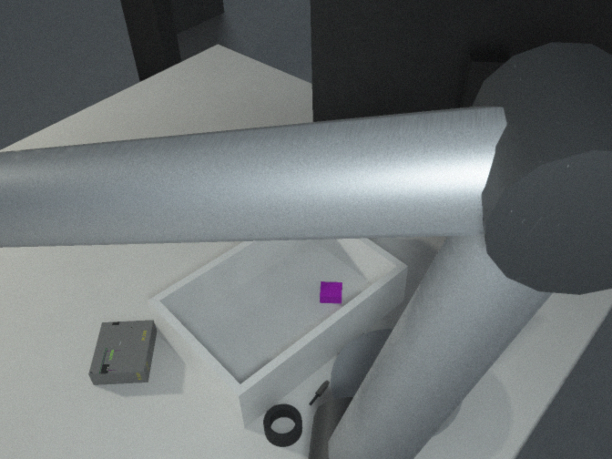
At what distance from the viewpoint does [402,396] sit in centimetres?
40.4

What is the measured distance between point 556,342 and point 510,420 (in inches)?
5.84

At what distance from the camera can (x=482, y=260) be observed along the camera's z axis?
0.31 m

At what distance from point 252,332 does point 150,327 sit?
14.2 cm

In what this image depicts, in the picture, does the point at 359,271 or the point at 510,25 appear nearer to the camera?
the point at 510,25

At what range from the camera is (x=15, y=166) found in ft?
1.25

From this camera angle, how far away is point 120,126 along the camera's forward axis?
125.6cm

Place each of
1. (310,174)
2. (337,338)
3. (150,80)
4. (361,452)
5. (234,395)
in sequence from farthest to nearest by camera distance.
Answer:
(150,80)
(337,338)
(234,395)
(361,452)
(310,174)

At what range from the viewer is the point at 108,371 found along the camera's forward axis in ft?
2.57

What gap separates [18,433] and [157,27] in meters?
1.76

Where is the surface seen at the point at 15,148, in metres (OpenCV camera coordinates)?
(-0.581, -0.161, 1.206)

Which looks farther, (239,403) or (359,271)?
(359,271)

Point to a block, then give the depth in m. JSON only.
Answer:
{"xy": [331, 292], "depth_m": 0.884}

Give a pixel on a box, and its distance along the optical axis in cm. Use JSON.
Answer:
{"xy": [123, 352], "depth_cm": 80.5}

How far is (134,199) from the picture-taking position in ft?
1.13

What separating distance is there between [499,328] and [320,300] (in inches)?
22.02

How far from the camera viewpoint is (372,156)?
296mm

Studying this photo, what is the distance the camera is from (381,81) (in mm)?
912

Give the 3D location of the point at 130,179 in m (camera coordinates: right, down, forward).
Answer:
(-0.100, -0.028, 0.344)
